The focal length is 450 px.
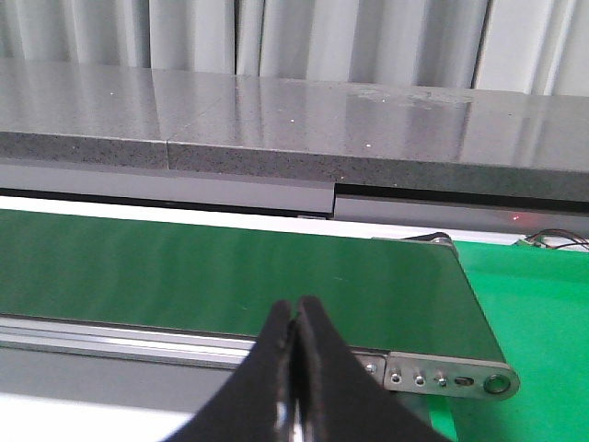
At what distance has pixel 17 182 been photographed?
64.4 cm

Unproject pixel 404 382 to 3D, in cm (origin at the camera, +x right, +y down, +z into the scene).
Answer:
(7.1, 10.8, 28.8)

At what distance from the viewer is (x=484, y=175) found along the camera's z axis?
56.7 centimetres

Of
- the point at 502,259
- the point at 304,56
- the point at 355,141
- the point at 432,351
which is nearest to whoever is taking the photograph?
the point at 432,351

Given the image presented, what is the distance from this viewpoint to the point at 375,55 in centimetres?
117.9

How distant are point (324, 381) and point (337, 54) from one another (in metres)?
1.16

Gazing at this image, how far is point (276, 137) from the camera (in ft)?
2.09

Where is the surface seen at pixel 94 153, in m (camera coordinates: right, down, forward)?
(-0.260, -0.075, 0.602)

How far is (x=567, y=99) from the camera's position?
3.460 feet

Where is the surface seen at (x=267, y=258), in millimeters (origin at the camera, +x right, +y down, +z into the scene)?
(-21, 41, 386)

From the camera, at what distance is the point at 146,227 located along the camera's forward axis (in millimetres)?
426

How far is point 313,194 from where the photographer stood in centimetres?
61.3

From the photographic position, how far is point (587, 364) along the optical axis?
380 mm

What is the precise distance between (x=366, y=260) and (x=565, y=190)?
1.091ft

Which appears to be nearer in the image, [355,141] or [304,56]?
[355,141]

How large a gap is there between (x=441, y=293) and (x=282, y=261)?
128mm

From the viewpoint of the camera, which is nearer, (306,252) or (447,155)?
(306,252)

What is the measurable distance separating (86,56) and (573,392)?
1256 millimetres

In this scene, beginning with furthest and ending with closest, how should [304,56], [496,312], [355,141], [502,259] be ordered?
[304,56] > [355,141] > [502,259] > [496,312]

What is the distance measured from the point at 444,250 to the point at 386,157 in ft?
0.65

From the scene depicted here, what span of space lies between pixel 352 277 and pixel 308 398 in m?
0.29

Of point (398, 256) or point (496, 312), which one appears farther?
point (496, 312)

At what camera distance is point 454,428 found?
0.941 feet
